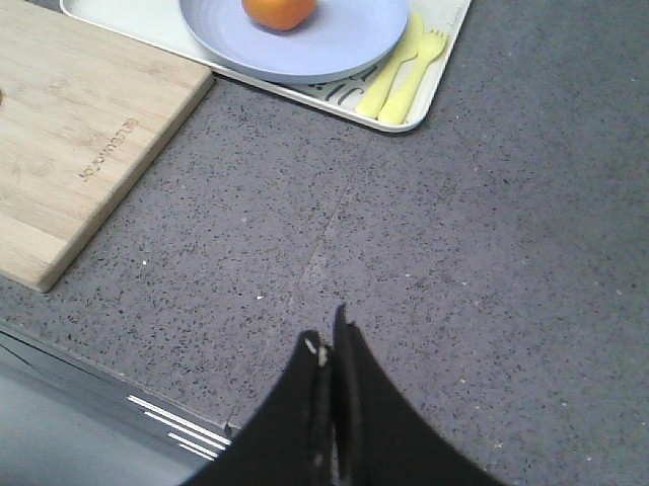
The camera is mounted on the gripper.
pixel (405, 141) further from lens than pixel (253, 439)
yep
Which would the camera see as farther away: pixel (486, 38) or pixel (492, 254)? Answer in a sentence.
Pixel (486, 38) is the farther one.
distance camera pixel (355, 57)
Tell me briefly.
Roughly 49.0 cm.
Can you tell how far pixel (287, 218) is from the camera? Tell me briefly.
Looks like 39.5 cm.
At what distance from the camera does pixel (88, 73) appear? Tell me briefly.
About 43.9 cm from the camera.
